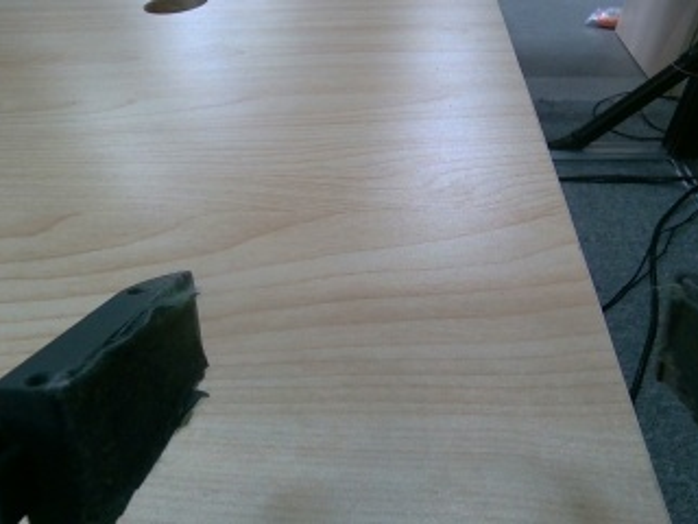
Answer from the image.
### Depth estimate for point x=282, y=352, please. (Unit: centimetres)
Maybe 14.8 cm.

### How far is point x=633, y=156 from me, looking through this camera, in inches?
About 48.7 in.

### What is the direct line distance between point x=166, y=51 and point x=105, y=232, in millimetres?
Just about 179 mm.

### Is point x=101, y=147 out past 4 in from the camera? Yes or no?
yes

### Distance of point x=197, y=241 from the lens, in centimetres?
Roughly 18.6 cm.

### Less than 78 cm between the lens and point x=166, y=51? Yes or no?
yes

